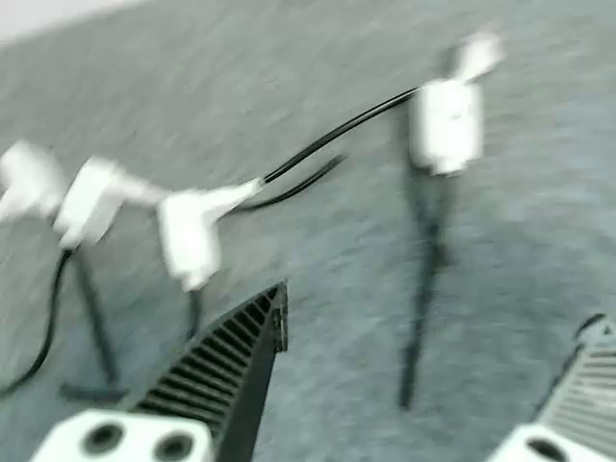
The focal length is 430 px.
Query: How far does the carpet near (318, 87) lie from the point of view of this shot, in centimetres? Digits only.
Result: 30.4
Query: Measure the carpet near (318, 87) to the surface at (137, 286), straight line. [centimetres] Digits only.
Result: 17.9
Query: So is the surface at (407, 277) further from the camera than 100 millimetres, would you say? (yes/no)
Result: yes
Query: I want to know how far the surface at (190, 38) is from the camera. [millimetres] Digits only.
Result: 351
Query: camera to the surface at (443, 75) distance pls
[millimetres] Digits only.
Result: 286
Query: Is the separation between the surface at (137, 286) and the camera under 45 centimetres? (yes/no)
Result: yes
